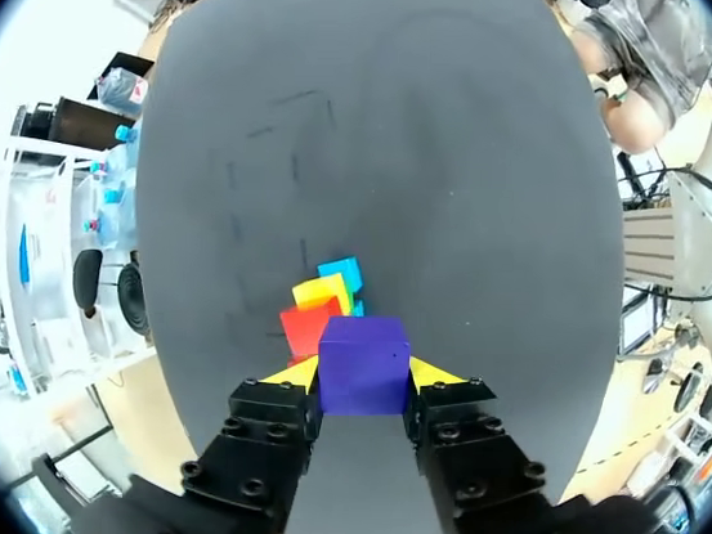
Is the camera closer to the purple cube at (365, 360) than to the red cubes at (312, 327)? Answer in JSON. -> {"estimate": true}
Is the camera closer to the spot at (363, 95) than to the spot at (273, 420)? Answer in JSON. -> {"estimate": false}
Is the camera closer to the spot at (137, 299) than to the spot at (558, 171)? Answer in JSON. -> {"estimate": false}
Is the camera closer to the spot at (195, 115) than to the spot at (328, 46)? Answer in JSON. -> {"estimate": false}
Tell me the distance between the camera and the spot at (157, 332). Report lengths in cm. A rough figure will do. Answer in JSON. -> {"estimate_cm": 34}
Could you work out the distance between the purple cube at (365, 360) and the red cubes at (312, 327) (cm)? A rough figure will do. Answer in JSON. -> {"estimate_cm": 6}
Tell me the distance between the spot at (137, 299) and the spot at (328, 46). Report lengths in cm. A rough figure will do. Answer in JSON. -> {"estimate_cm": 116}
